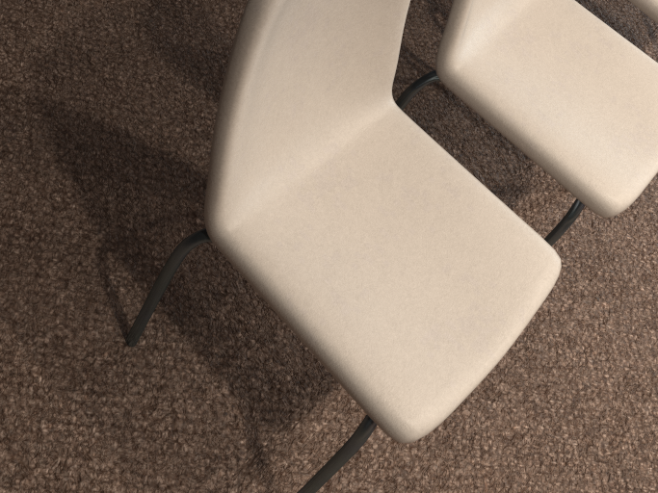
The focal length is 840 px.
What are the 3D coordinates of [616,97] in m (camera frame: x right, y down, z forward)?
(0.58, -0.30, 1.70)

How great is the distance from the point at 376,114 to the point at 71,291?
675mm

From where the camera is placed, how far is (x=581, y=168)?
5.05 ft

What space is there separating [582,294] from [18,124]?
132 cm

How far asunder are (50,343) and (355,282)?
63 centimetres

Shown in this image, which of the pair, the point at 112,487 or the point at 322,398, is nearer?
the point at 112,487

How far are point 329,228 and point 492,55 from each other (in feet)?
1.85

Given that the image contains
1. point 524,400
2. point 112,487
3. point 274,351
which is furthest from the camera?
point 524,400

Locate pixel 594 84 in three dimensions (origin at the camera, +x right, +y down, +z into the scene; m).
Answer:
(0.54, -0.33, 1.70)

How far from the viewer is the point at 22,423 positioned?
1493 millimetres

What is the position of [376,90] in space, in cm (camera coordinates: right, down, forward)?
(8, -26, 142)

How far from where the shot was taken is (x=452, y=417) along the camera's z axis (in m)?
1.76

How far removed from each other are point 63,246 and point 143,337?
0.24 metres

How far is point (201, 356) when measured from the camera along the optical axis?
1652 mm

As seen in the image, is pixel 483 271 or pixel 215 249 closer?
pixel 483 271

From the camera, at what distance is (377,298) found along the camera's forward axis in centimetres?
129

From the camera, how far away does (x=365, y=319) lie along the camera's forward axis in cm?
126

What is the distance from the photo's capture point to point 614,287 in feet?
6.77

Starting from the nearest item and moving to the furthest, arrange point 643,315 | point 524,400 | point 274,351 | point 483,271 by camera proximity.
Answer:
point 483,271
point 274,351
point 524,400
point 643,315

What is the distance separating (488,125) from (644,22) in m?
0.83

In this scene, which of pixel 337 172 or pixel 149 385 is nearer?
pixel 337 172

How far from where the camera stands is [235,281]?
5.73 feet

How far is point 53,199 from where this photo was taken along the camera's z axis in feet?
5.57
